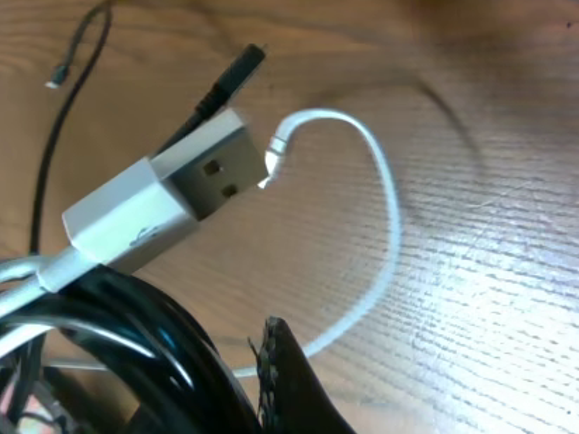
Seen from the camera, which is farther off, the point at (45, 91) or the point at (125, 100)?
The point at (45, 91)
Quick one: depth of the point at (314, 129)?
0.235 m
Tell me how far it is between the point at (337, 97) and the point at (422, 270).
0.090 m
